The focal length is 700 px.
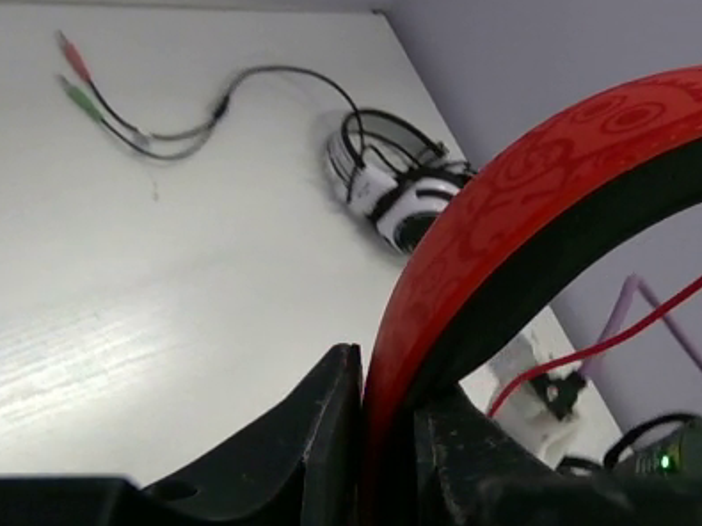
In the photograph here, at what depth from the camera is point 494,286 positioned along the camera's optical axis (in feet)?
0.331

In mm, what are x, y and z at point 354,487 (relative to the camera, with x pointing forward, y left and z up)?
(119, -1, -39)

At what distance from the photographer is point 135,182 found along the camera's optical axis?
1.959ft

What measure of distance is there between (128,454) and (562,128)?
17.90 inches

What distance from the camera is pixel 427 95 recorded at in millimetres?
930

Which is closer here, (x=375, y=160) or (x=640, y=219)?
(x=640, y=219)

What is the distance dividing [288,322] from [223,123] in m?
0.207

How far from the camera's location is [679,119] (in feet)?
0.302

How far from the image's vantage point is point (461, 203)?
0.373ft

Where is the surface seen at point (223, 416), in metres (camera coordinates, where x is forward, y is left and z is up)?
(0.546, 0.098, -0.119)

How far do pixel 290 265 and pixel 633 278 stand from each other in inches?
16.64

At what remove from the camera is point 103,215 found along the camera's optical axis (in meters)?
0.564

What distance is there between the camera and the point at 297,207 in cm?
69.5

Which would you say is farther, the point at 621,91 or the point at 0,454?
the point at 0,454

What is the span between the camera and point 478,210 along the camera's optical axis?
0.353 feet

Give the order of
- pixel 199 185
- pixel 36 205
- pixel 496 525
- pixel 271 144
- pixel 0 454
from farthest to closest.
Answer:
pixel 271 144, pixel 199 185, pixel 36 205, pixel 0 454, pixel 496 525

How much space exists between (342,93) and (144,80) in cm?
22.4

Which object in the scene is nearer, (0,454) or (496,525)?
(496,525)

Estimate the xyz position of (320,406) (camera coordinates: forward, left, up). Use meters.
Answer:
(0.106, 0.004, -0.022)

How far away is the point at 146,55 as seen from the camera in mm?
664

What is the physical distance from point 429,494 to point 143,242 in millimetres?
532

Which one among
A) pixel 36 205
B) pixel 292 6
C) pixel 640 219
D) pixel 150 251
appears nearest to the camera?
pixel 640 219

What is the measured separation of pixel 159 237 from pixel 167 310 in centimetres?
6.5
